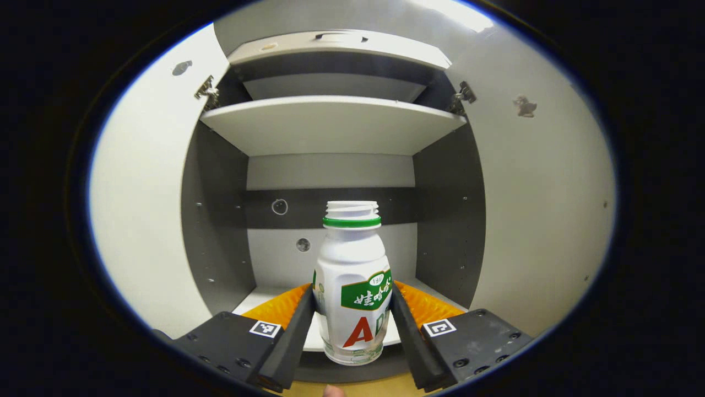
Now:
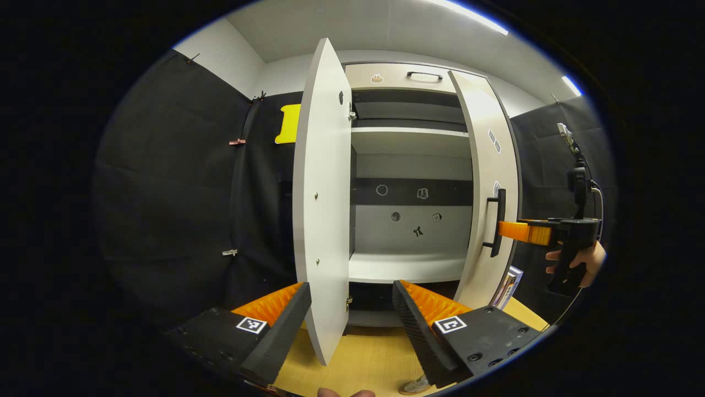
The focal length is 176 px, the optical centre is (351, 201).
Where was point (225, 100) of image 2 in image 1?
out of view
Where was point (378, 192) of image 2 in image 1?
[275, 210]
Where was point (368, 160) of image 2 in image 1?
[264, 165]
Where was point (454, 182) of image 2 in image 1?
[392, 190]
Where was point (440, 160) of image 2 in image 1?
[367, 157]
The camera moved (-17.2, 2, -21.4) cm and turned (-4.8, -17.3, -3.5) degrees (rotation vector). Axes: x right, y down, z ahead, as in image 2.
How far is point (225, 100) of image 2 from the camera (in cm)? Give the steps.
In image 1: out of view, so can't triangulate
Depth by eye ≈ 63.4 cm
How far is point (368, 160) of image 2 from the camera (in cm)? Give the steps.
In image 1: (264, 165)
Lens distortion: too large to triangulate
Depth by eye ≈ 68.5 cm
